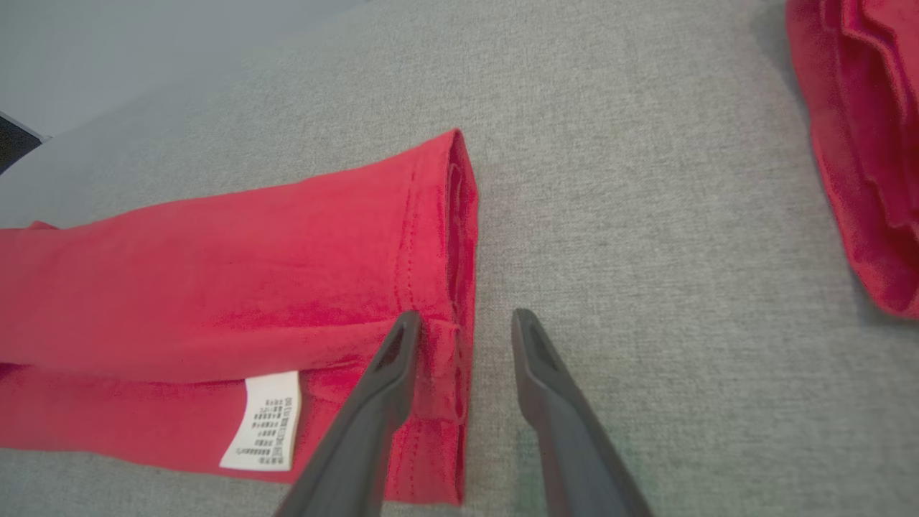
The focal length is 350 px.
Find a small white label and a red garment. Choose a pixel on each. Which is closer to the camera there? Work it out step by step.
Small white label: pixel (260, 451), depth ≈ 12.0 cm
Red garment: pixel (176, 299), depth ≈ 15.0 cm
Depths: 12.0 < 15.0
Closer to the camera: small white label
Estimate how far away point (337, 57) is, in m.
0.222
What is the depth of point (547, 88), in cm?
15.4
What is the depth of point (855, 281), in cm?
9.2
